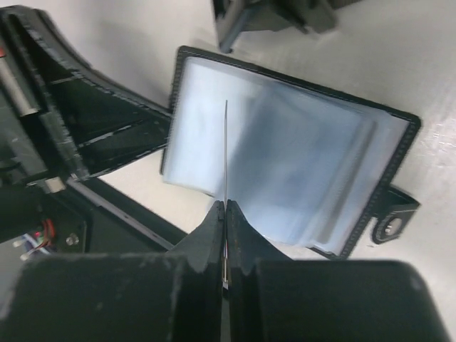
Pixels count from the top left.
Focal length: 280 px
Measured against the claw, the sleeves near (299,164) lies right.
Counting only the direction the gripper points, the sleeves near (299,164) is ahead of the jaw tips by 3.8 centimeters.
